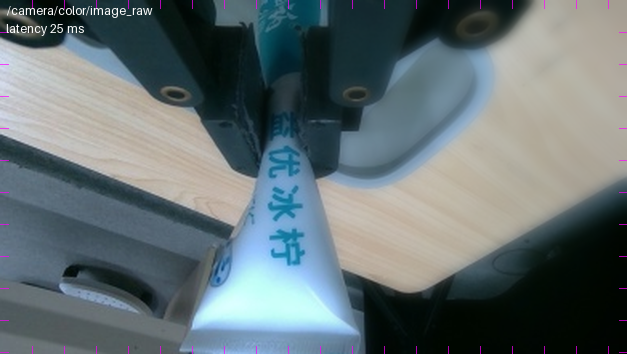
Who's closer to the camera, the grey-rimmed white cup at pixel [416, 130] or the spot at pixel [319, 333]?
the spot at pixel [319, 333]
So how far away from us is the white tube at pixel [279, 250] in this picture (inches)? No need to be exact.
3 in
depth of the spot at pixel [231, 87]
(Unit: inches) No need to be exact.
3 in
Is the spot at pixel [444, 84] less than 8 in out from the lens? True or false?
true
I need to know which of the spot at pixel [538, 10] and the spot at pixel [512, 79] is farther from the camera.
the spot at pixel [512, 79]
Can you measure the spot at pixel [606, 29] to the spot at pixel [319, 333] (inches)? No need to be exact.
10 in
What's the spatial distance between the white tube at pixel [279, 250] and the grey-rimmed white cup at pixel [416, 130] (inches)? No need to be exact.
4 in
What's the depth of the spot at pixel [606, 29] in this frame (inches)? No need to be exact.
8 in
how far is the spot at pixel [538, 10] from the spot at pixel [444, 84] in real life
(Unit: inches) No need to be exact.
5 in
